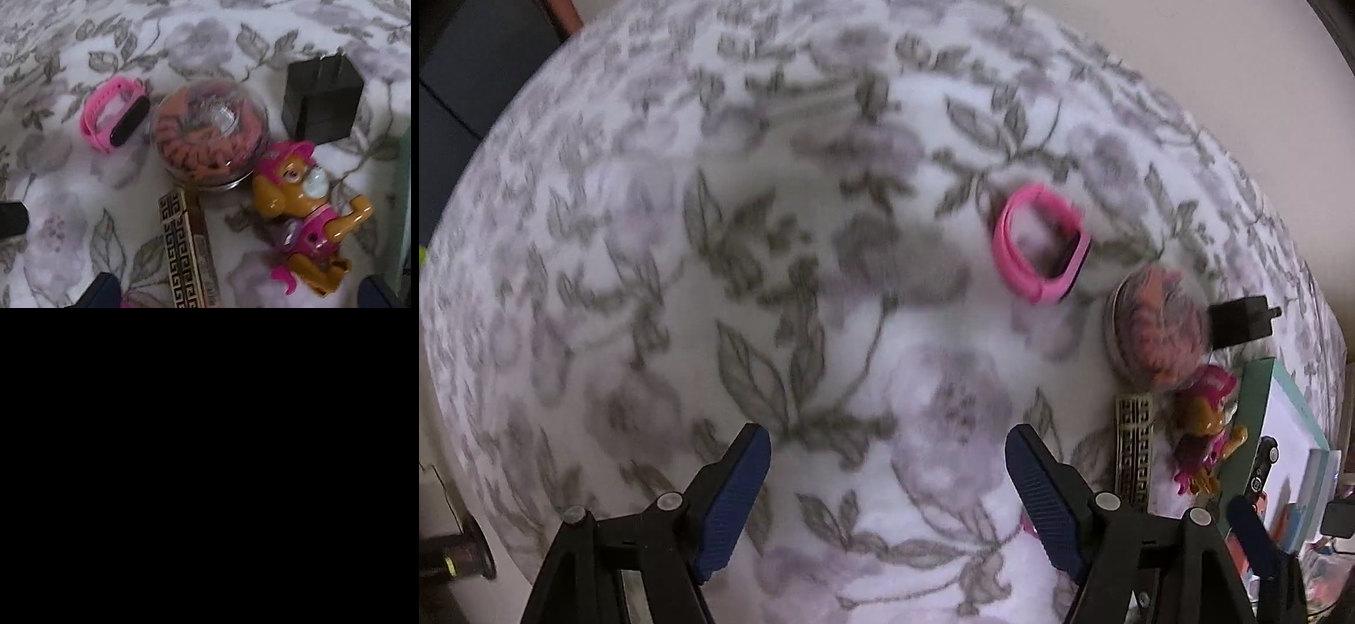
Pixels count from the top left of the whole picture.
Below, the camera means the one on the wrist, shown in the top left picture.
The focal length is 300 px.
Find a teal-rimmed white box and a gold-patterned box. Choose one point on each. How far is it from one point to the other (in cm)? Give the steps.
Teal-rimmed white box: at (407, 197), depth ≈ 13.2 cm
Gold-patterned box: at (190, 268), depth ≈ 13.9 cm
Offset in the image plane ≈ 11.2 cm
Depth offset = 13.9 - 13.2 = 0.7 cm
Distance = √(offset in the image plane² + depth offset²) = √(11.2² + 0.7²) = 11.2 cm
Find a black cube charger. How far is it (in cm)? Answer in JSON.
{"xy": [322, 103], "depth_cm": 14.9}
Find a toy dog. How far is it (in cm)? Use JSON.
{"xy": [305, 209], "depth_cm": 13.8}
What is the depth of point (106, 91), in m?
0.21
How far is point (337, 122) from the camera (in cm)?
16.7
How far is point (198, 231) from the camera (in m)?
0.15
